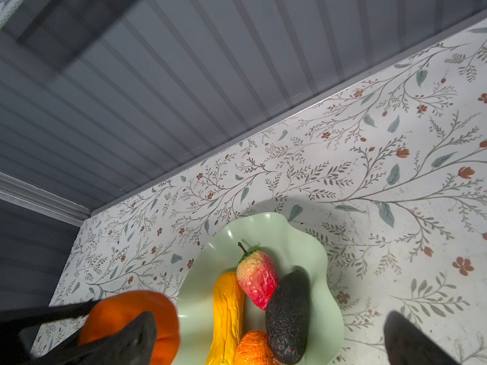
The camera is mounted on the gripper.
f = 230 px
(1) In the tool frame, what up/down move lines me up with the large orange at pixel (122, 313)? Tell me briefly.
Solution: Shift 7 cm down.
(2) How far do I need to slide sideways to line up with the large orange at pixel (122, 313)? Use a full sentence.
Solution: The sideways correction needed to align the end effector with the large orange at pixel (122, 313) is 11 cm left.
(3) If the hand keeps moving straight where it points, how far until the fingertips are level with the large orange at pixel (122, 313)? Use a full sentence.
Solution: Measured along the approach axis, the fingertips are short of the large orange at pixel (122, 313) by 6 cm.
